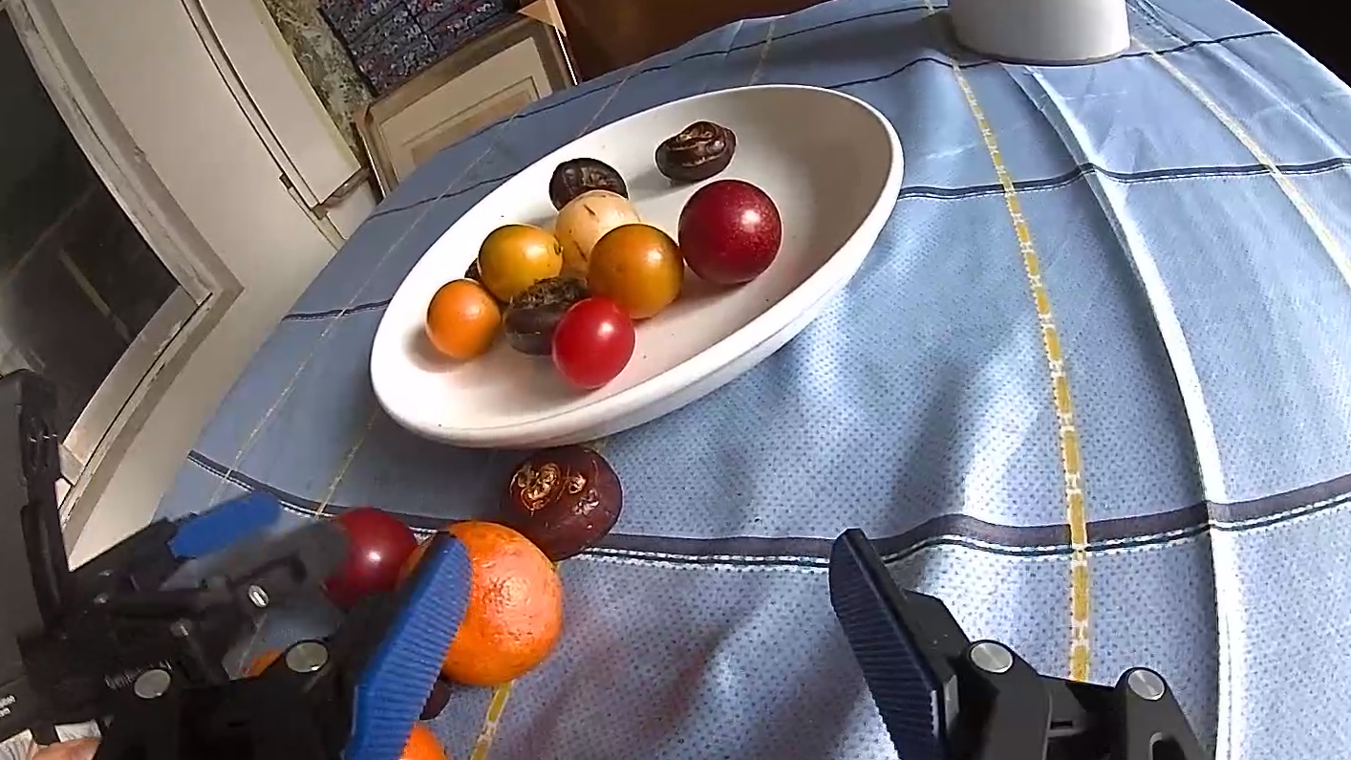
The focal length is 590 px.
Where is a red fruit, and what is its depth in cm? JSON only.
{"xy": [731, 224], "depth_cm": 20.2}
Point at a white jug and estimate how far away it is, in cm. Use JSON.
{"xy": [1012, 8], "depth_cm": 26.4}
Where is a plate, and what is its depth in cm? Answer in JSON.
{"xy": [821, 150], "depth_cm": 25.9}
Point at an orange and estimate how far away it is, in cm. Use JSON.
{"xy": [513, 617], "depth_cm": 14.1}
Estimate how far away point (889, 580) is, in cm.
9.1
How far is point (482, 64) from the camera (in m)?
1.141
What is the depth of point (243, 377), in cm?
44.9
